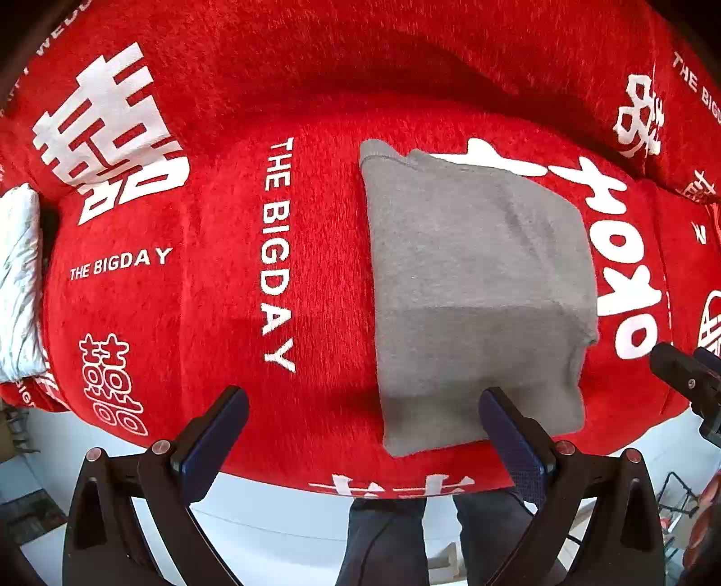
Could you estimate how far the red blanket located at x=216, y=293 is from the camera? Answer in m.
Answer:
Roughly 0.306 m
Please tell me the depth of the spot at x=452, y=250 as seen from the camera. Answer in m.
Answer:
Roughly 0.225 m
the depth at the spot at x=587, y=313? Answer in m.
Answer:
Roughly 0.209 m
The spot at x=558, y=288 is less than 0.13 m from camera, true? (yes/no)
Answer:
No
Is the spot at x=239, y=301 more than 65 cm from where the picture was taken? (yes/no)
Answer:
No
